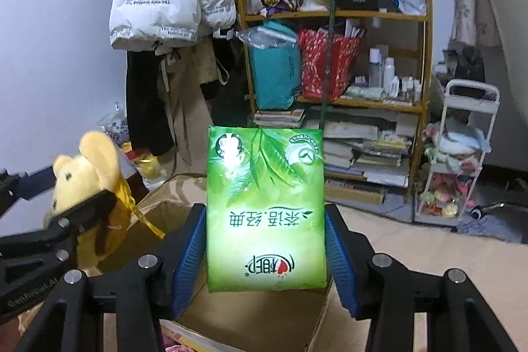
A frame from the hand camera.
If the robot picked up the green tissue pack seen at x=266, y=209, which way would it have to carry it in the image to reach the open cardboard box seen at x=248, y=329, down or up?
Down.

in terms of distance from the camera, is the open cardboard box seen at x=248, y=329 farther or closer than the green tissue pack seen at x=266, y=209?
Farther.

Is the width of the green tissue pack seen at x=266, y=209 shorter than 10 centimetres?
Yep.

